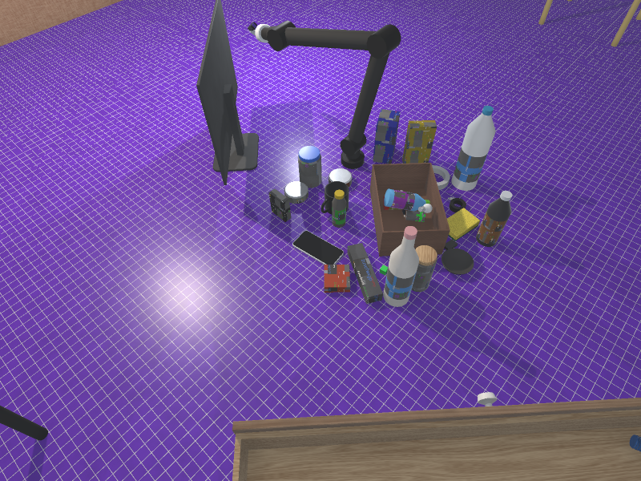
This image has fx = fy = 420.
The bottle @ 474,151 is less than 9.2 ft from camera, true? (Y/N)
Y.

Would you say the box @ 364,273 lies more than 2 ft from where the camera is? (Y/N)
Y.

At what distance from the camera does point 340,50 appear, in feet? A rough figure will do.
7 ft.

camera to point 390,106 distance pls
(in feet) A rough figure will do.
6 ft.

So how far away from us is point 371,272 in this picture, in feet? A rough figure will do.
4 ft.

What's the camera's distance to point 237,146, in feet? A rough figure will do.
5 ft.

